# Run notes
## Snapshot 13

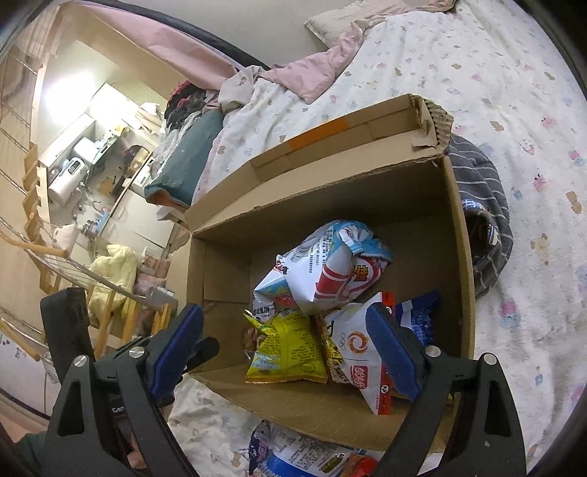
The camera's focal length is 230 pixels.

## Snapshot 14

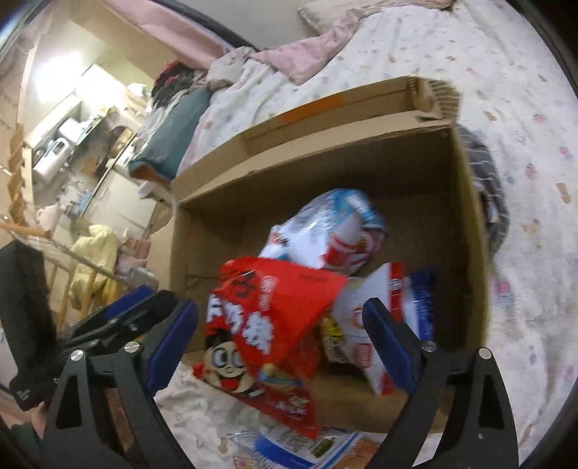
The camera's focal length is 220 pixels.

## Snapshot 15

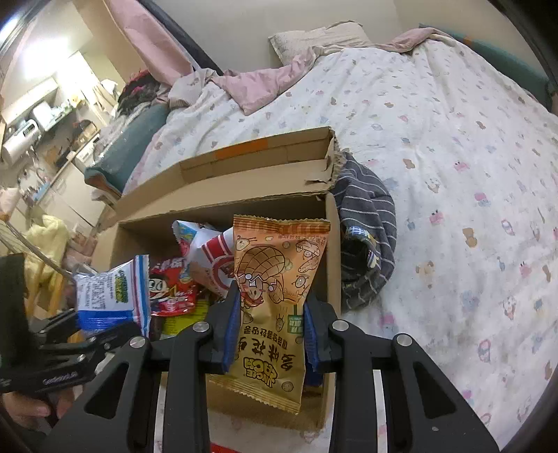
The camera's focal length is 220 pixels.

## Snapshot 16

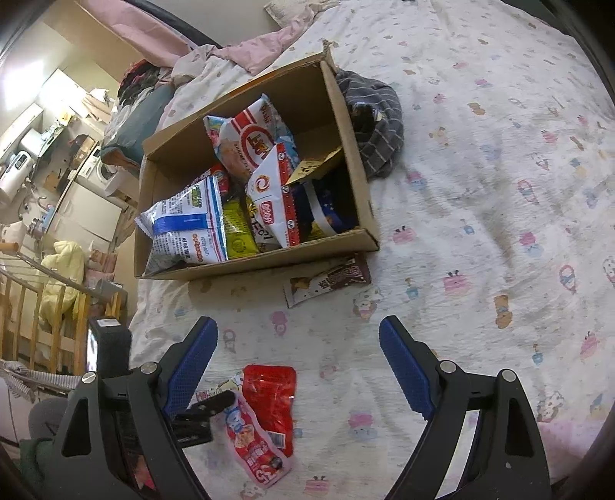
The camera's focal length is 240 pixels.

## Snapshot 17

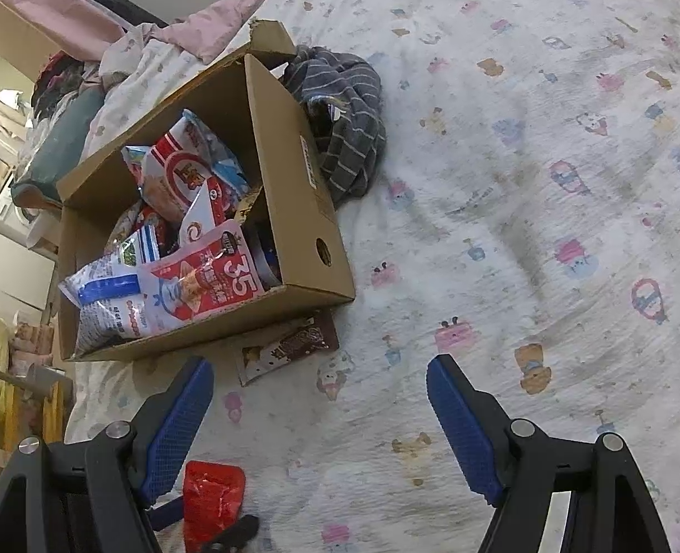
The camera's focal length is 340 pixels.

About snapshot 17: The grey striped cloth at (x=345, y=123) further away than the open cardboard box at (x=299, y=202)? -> Yes
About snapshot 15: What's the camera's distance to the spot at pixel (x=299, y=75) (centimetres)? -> 60.1cm
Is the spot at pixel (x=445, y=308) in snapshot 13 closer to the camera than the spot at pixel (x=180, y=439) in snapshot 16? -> No
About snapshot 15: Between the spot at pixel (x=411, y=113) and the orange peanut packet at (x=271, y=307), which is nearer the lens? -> The orange peanut packet at (x=271, y=307)
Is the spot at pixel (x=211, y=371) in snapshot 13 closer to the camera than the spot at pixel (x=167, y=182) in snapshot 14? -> Yes
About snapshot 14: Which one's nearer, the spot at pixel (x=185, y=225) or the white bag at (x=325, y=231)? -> The white bag at (x=325, y=231)
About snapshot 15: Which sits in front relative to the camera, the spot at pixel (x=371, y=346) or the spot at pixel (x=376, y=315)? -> The spot at pixel (x=371, y=346)
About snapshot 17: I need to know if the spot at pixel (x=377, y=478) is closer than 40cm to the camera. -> Yes
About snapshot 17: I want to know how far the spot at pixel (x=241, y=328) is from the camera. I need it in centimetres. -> 24.4cm
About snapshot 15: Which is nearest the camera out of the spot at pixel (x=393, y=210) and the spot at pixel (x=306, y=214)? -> The spot at pixel (x=306, y=214)
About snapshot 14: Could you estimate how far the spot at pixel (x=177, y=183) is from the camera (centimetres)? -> 25.0cm
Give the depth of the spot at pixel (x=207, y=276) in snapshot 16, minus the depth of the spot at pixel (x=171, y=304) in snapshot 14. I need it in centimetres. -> 14.7cm
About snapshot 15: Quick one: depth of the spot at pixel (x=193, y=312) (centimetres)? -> 23.0cm
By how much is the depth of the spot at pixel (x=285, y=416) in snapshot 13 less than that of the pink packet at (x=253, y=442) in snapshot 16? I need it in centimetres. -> 2.7cm
